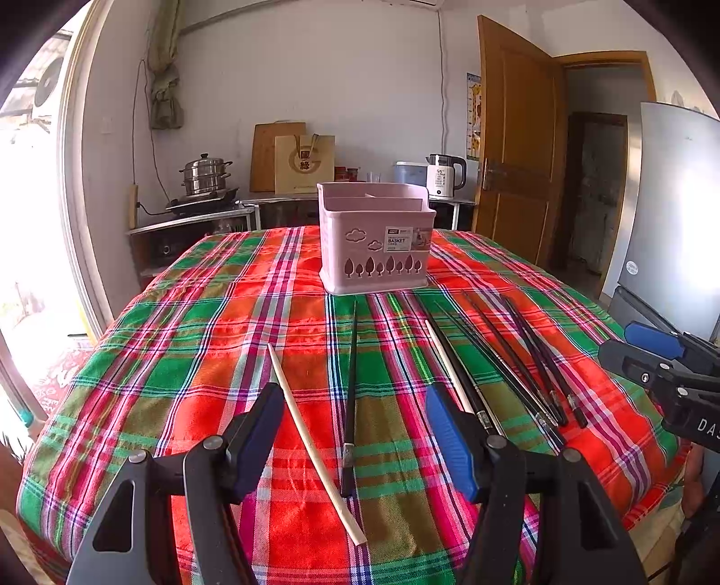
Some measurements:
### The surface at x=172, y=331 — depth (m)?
approx. 0.272 m

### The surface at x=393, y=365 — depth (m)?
approx. 0.246 m

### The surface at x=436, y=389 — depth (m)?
approx. 0.108 m

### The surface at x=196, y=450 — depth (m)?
approx. 0.064 m

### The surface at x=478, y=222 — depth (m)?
approx. 1.377 m

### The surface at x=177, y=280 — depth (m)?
approx. 0.393 m

